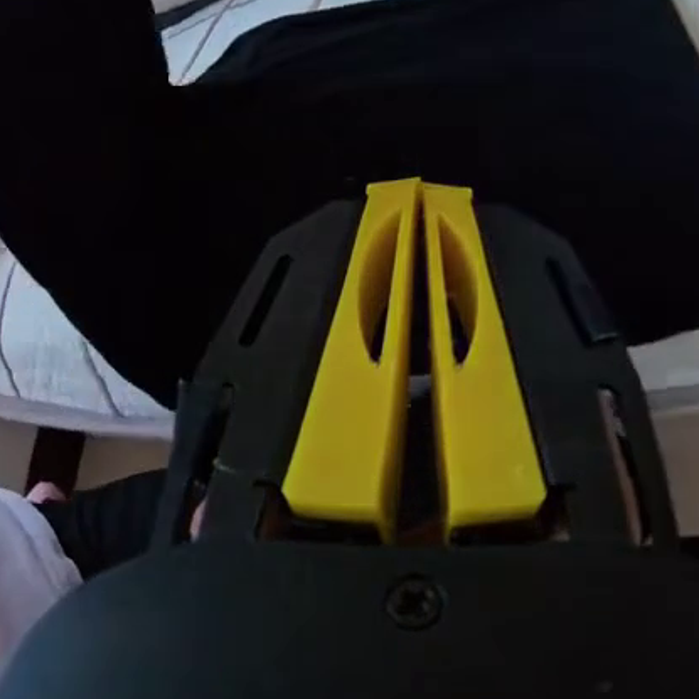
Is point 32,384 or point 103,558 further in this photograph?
point 32,384

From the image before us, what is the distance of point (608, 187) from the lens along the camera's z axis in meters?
0.193

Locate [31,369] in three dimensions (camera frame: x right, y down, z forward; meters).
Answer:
(-0.344, 0.036, 0.459)

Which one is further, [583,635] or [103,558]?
[103,558]

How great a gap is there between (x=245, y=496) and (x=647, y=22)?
1.055 feet

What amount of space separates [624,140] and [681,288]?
82mm

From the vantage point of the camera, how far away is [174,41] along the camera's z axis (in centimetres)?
59.0

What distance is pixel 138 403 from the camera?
390 mm

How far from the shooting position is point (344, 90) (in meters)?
0.289

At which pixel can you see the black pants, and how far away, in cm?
[425, 100], 25.9 cm

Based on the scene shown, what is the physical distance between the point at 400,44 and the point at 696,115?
21.3cm

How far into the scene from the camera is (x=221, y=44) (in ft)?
1.610

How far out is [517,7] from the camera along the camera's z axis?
25.2 centimetres

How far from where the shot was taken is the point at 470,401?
73 millimetres

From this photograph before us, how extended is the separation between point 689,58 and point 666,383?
0.617 ft

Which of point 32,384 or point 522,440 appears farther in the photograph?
point 32,384

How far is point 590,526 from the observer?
59mm

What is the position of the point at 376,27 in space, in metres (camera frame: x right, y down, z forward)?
(0.014, -0.250, 0.313)
